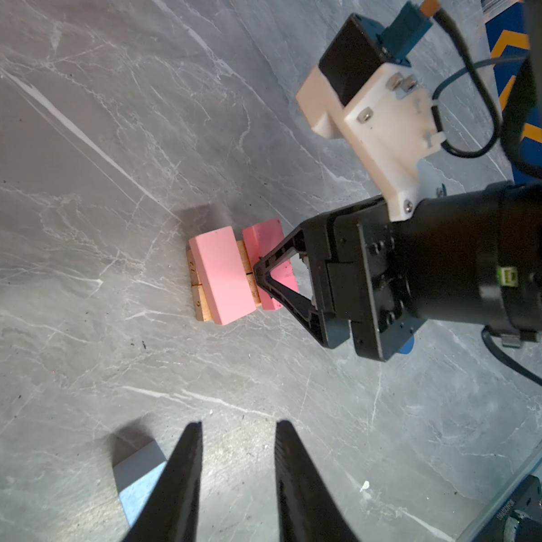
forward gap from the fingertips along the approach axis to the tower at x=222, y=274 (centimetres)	12.4
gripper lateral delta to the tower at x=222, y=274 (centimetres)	left by 0.9
